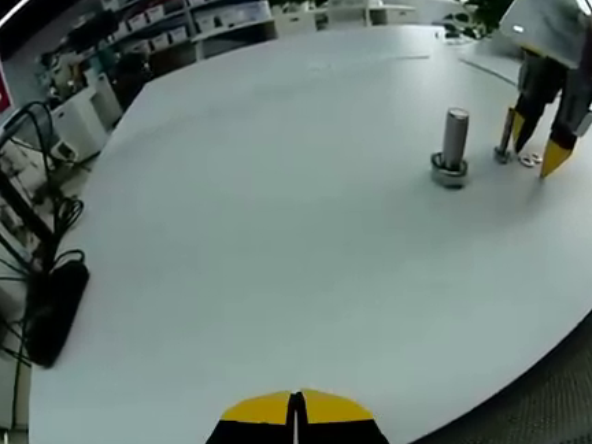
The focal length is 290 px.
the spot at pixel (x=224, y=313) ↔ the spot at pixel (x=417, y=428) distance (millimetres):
141
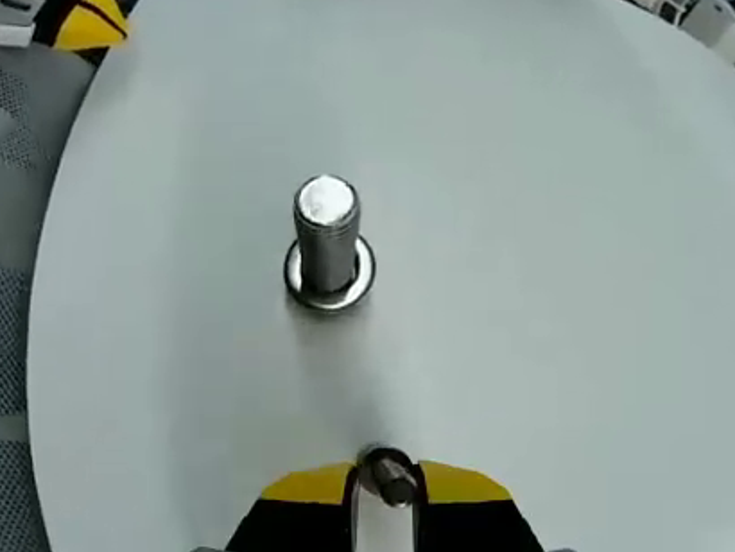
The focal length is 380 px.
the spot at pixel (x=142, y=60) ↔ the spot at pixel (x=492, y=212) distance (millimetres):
271
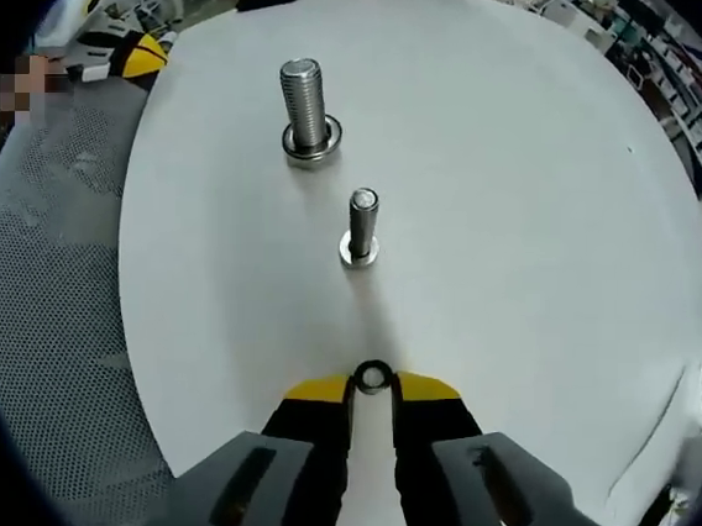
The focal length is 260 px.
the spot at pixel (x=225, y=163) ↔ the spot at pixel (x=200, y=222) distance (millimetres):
45
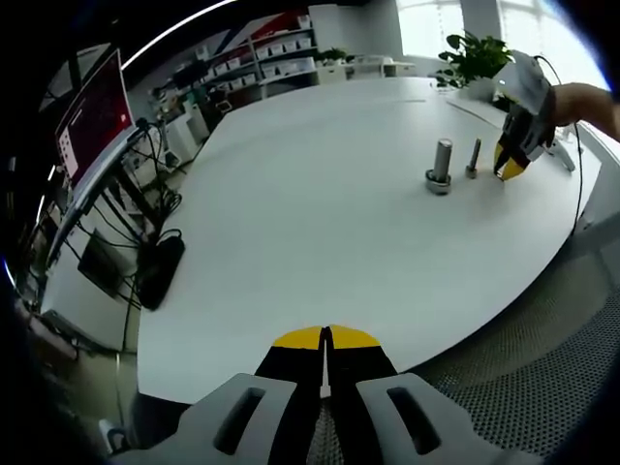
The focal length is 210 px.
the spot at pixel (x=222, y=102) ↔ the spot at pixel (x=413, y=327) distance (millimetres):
4841
